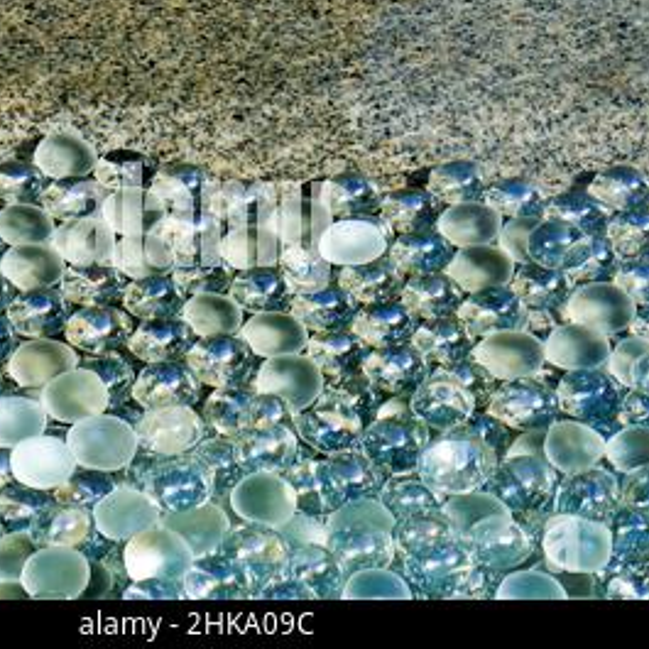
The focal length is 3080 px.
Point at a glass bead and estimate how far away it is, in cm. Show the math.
Pixel: (456, 461)
Edge pixels: (417, 468), (493, 454)
Size in pixels = √((493 − 417)² + (468 − 454)²) = 77 px
Real size ≈ 1.9 cm
Depth = focal length × real size ÷ size in pixels = 3080 × 1.9 ÷ 77 = 76.0 cm
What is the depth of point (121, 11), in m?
0.890
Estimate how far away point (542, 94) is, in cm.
86.3
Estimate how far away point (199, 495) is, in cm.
74.3
